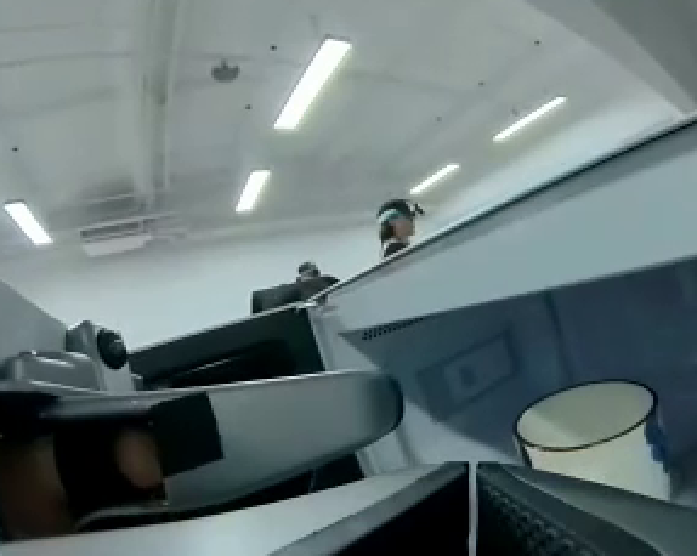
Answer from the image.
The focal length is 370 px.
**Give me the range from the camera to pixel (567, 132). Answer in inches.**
178.4 in

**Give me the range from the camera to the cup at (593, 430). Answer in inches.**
5.8 in

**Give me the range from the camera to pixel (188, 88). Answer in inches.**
143.7 in

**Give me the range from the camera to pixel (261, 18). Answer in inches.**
117.0 in

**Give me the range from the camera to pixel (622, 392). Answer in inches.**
5.9 in

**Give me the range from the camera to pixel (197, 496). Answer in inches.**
3.9 in

